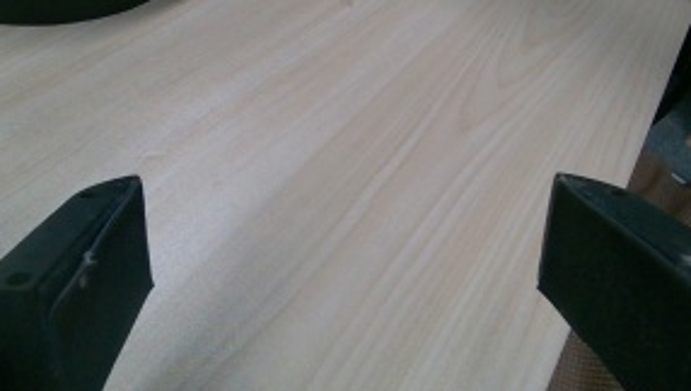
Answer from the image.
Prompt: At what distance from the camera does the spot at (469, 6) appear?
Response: 0.278 meters

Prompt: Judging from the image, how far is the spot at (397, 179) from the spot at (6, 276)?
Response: 0.153 meters

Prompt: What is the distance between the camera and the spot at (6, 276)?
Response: 0.062 meters

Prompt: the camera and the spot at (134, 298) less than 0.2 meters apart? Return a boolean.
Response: true

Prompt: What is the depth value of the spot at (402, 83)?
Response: 0.230 meters

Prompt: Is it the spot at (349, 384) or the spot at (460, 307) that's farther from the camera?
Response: the spot at (460, 307)

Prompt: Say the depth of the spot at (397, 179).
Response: 0.201 meters

